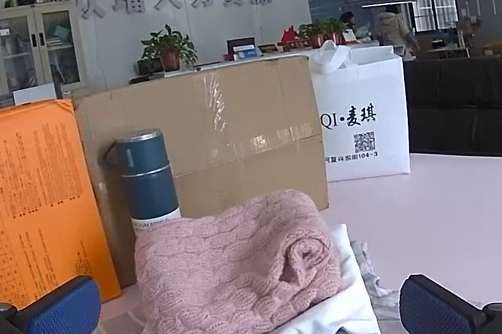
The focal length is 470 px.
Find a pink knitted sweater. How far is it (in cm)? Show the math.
Pixel: (237, 276)
Edges: (140, 301), (335, 251)
Size in the image = √((335 − 140)² + (301 − 251)²) = 201 px
True size ≈ 19.8 cm
Depth = focal length × true size / size in the image = 470 × 19.8 / 201 = 46.3 cm
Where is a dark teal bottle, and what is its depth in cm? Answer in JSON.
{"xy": [146, 177], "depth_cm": 57.5}
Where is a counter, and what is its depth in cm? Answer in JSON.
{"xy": [500, 214], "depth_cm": 66.3}
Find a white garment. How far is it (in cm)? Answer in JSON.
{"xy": [313, 329], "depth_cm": 41.6}
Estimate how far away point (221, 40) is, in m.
5.372
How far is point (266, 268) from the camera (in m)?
0.431
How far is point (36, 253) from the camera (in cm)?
56.2
